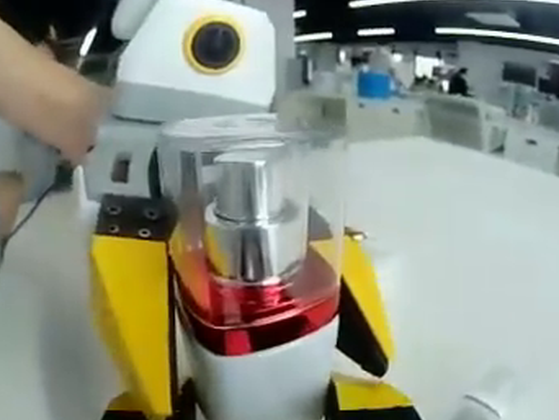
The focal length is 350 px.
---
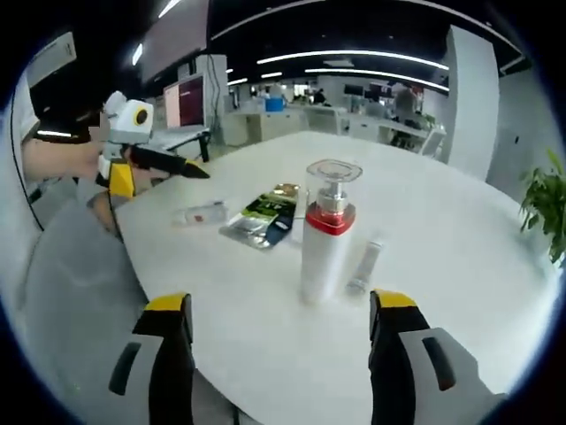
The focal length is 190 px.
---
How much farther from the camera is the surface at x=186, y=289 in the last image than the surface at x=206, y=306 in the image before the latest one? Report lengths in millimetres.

159 millimetres

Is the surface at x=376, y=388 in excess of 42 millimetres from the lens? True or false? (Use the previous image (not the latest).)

true

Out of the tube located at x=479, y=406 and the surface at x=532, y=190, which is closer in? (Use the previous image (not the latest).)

the tube located at x=479, y=406

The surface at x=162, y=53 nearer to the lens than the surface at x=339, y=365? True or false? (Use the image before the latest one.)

true

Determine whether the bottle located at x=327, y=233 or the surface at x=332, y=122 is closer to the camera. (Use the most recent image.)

the bottle located at x=327, y=233

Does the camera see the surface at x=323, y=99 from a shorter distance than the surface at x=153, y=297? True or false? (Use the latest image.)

false

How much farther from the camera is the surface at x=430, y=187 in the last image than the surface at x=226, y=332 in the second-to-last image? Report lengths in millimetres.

397 millimetres

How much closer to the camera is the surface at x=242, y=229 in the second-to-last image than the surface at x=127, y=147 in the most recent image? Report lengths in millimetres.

125 millimetres

